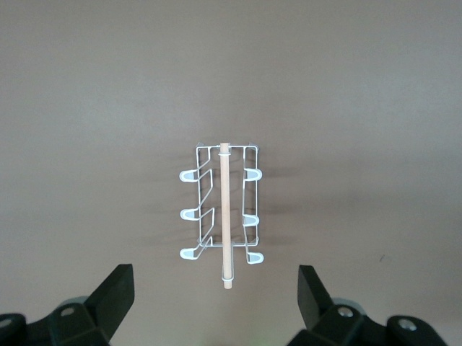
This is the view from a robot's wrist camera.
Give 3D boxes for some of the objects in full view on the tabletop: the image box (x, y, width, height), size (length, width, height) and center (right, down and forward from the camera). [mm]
- white wire rack: [180, 143, 83, 145], [249, 149, 175], [-11, 74, 546] mm

